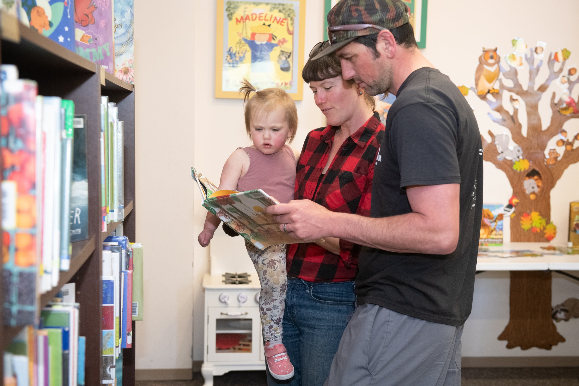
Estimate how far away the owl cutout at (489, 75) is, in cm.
327.3
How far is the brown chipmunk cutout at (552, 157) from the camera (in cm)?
333.2
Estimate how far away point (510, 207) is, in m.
3.332
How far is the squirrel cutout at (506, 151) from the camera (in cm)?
331.4
